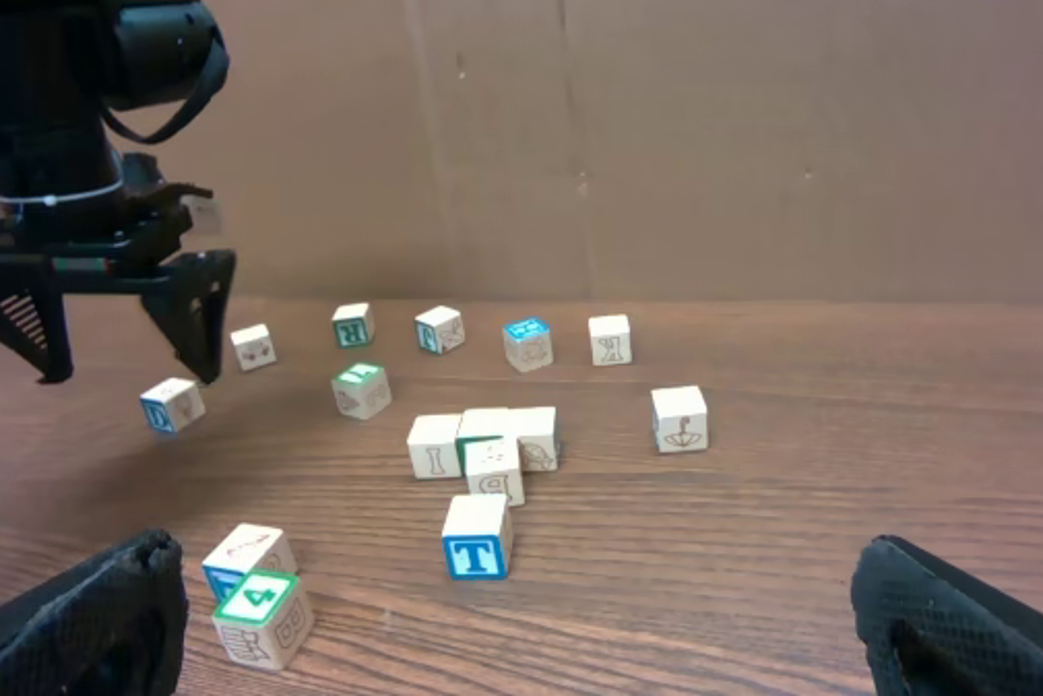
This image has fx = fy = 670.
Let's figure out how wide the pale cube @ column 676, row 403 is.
My estimate is 3.3cm.
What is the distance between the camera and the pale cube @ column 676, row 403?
The depth is 41.5cm.
